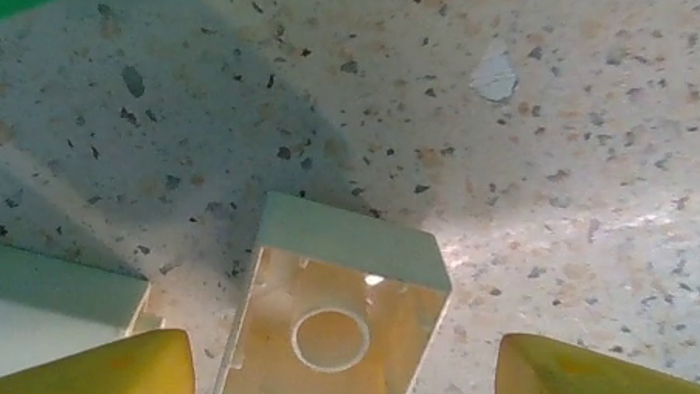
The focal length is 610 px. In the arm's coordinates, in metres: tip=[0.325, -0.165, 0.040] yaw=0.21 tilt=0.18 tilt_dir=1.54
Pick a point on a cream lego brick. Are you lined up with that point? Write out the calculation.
Cream lego brick: pixel (346, 295)
Going straight down, the gripper lands at: (342, 341)
Gap right in the image ≈ 0.001 m
Gap up in the image ≈ 0.009 m
Image right, in the arm's axes = (cos(yaw), sin(yaw)) = (cos(0.21), sin(0.21)) = (0.978, 0.208)
Image up, in the arm's axes = (-sin(yaw), cos(yaw)) = (-0.208, 0.978)
Move = gap right × image right + gap up × image up = 0.001 × (0.978, 0.208) + 0.009 × (-0.208, 0.978) = (-0.001, 0.009) m
Target = tip + move = (0.325, -0.165) + (-0.001, 0.009) = (0.324, -0.156) m
Distance to move = √((-0.001)² + 0.009²) = 0.009 m
Lined up (within 0.02 m)? 0.009 < 0.02, so yes
